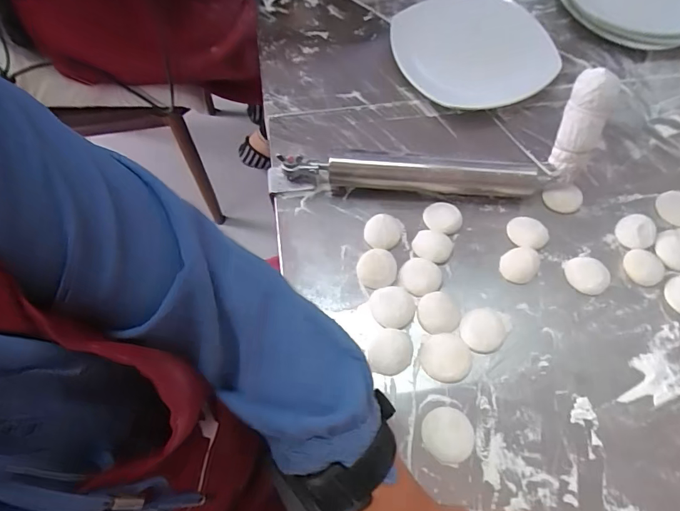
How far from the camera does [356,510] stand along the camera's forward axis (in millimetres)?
293

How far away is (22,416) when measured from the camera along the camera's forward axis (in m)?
0.180

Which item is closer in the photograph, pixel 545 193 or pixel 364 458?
pixel 364 458

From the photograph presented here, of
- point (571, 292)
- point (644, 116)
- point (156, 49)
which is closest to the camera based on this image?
point (571, 292)

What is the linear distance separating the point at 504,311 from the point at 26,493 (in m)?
0.366

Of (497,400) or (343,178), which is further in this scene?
(343,178)

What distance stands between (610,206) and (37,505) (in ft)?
1.662

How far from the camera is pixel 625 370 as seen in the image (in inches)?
15.62

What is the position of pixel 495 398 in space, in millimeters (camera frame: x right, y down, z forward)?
(133, 122, 388)

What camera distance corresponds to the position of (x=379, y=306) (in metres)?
0.415

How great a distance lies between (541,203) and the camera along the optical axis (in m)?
0.461

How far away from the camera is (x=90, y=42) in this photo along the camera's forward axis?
2.056 feet

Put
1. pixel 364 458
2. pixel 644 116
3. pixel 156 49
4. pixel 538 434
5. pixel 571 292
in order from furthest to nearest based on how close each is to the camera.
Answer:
pixel 156 49 > pixel 644 116 > pixel 571 292 > pixel 538 434 > pixel 364 458

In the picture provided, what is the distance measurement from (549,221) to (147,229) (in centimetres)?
38.4

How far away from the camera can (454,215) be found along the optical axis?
44.9 centimetres

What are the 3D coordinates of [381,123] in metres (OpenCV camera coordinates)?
(0.046, -0.146, 0.506)

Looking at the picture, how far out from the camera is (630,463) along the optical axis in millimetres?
368

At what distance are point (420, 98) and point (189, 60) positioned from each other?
0.368 m

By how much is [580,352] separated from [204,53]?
0.630 meters

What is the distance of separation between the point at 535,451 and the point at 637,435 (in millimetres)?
88

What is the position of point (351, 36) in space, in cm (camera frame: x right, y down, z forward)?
(1.4, -26.8, 55.9)

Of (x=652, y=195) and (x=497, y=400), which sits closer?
(x=497, y=400)

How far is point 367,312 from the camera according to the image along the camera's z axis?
1.360ft
